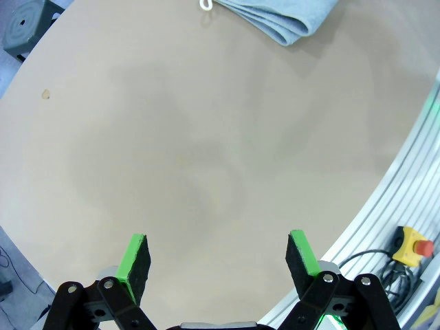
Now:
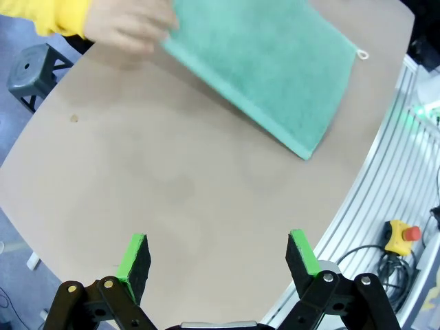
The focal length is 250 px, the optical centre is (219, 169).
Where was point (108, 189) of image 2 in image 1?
[81, 180]
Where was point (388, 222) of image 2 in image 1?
[401, 227]
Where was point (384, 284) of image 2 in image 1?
[385, 291]
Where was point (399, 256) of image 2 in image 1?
[406, 266]
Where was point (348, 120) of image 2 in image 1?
[379, 114]
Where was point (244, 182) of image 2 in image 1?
[241, 183]
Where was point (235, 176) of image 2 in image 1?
[231, 175]
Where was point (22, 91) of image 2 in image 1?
[17, 49]
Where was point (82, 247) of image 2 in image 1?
[58, 242]
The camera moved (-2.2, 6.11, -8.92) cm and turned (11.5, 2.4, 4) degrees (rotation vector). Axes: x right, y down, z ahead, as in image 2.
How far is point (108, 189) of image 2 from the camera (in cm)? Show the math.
Same point in image 1: (81, 180)
Lens distortion: too large to triangulate
Depth by eye ≈ 39.7 cm
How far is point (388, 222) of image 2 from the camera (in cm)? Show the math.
Same point in image 1: (401, 227)
Lens distortion: too large to triangulate
Depth by eye ≈ 53.7 cm
